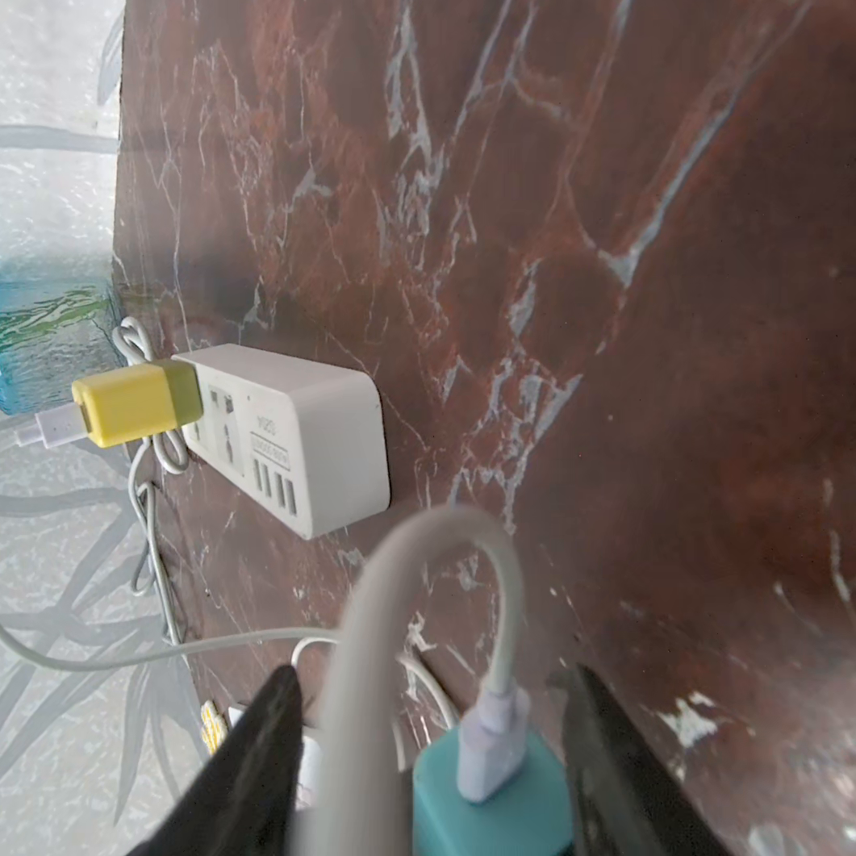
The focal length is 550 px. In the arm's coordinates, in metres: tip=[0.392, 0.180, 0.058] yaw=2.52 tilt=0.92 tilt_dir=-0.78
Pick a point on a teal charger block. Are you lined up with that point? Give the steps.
Teal charger block: pixel (519, 826)
Spot straight below the gripper: (608, 567)
Offset right in the image ≈ 0.015 m (as if seen from straight overhead; perspective puts the point's pixel left of the landing spot)
Offset up in the image ≈ -0.020 m
Image right, in the arm's axes = (cos(yaw), sin(yaw)) = (cos(2.52), sin(2.52)) = (-0.813, 0.582)
Image up, in the arm's axes = (-sin(yaw), cos(yaw)) = (-0.582, -0.813)
Move = offset right · image right + offset up · image up = 0.015 · (-0.813, 0.582) + (-0.020) · (-0.582, -0.813) = (-0.001, 0.025) m
New position = tip + move = (0.392, 0.180) + (-0.001, 0.025) = (0.391, 0.205) m
Distance to move = √((-0.001)² + 0.025²) = 0.025 m
Lined up (within 0.02 m)? 0.025 ≥ 0.02, so no
